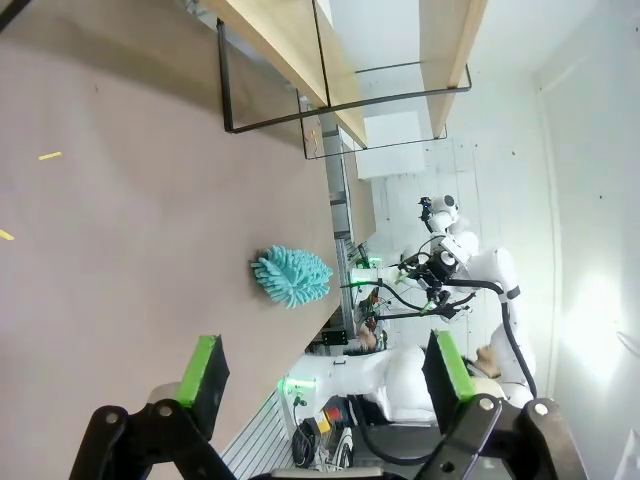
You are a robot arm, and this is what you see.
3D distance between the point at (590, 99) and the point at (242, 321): 95.8 inches.
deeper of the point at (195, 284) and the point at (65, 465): The point at (195, 284).
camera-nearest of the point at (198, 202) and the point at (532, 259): The point at (198, 202).
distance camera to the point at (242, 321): 20.2 inches.
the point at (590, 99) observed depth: 67.7 inches.
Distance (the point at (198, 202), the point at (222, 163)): 3.6 inches.
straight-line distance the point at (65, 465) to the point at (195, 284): 10.2 inches.
